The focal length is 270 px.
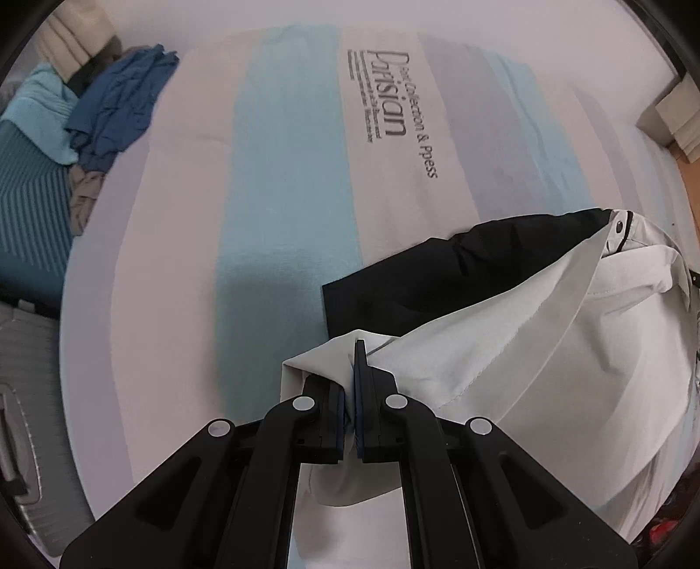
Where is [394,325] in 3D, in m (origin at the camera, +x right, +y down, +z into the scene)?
(0.037, 0.029, 0.215)

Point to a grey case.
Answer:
(21,438)

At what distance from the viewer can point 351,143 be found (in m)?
0.280

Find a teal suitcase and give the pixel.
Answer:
(30, 206)

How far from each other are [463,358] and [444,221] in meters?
0.189

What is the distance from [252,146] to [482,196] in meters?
0.276

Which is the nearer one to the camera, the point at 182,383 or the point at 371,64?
the point at 182,383

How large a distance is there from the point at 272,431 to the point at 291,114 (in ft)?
1.121

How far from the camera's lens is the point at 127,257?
0.239 metres

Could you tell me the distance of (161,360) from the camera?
21.2 cm

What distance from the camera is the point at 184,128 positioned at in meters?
0.275

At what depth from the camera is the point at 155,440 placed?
187 mm

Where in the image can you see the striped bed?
[284,197]

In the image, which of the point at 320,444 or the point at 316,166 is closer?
the point at 320,444

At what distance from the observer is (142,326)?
220 millimetres

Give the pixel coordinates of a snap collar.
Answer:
(621, 228)

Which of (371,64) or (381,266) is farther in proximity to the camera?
(371,64)

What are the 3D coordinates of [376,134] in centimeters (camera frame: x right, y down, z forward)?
(3.3, -18.4, 28.3)

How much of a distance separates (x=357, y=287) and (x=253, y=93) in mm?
307

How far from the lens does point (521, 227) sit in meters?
0.213

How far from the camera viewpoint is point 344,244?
10.08 inches
